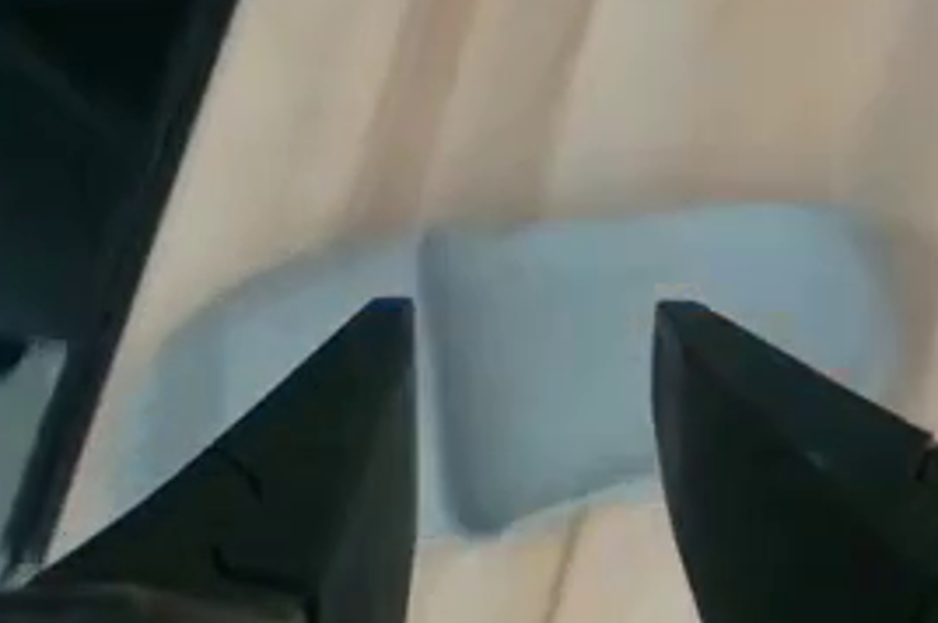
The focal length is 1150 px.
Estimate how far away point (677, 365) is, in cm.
9.5
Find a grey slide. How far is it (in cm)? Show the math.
Pixel: (533, 295)
Opposite edges: (492, 227), (517, 524)
Apparent span = sqrt((517 - 492)^2 + (524 - 227)^2) = 298 px
True span: about 9.2 cm
Depth = focal length * true span / apparent span = 1150 * 9.2 / 298 = 35.5 cm
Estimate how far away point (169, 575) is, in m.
0.060
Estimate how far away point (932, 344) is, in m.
0.356
